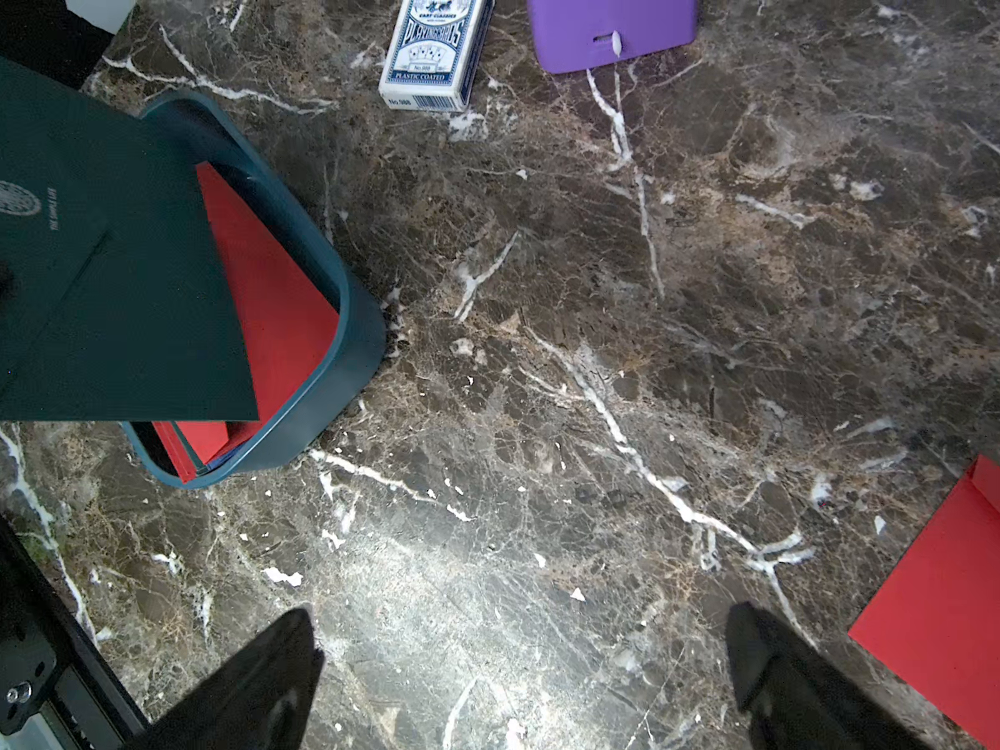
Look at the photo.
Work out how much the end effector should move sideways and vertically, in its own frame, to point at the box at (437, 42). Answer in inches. Move the gripper 2.5 inches left and 6.3 inches up.
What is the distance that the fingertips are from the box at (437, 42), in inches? 14.2 inches away.
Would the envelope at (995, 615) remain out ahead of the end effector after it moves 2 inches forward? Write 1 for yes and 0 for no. 1
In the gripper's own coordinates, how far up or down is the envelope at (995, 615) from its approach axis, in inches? Go 3.8 inches down.
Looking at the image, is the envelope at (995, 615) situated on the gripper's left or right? The answer is right.
